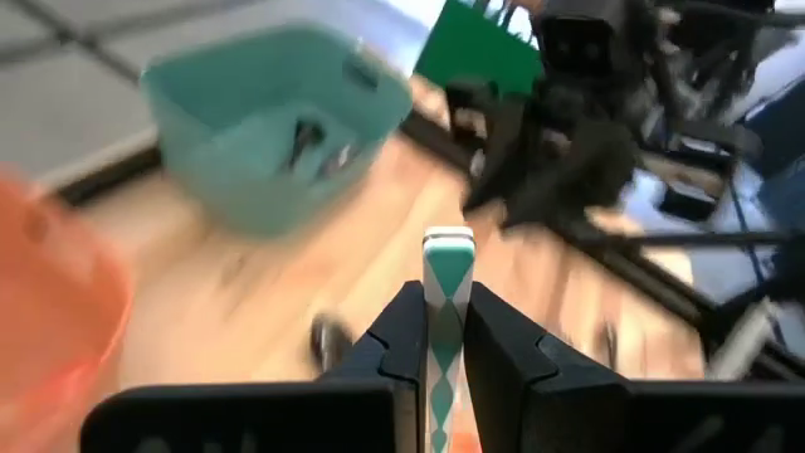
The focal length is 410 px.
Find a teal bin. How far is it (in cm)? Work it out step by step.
Location: (233, 92)
Opposite edges: (164, 162), (410, 93)
Apparent span = sqrt((410 - 164)^2 + (162 - 93)^2) = 255 px
Actual span ≈ 28.7 cm
Distance from the camera = focal length * actual span / apparent span = 410 * 28.7 / 255 = 46.1 cm
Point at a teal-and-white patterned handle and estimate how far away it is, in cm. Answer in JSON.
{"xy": [448, 243], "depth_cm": 8.5}
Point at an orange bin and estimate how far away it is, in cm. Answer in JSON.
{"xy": [66, 288], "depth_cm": 29.0}
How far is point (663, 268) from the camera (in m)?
0.666
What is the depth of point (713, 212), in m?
0.218
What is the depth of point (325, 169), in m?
0.514
